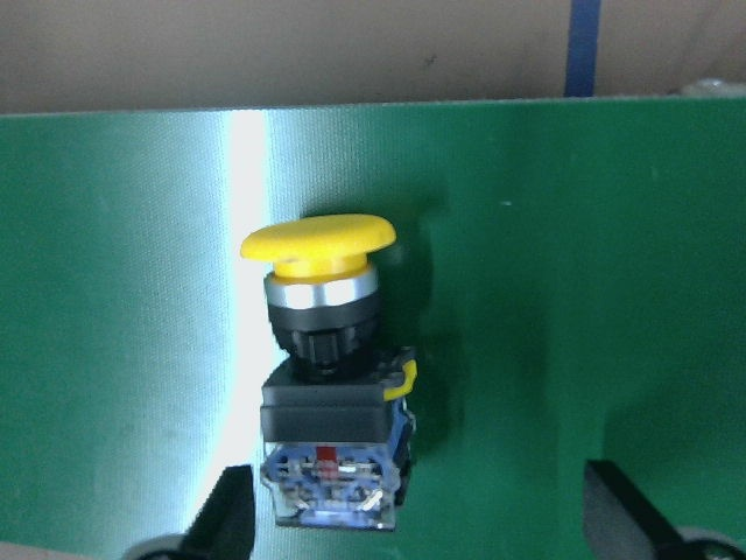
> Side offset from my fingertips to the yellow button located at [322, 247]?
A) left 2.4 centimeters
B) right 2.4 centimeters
A
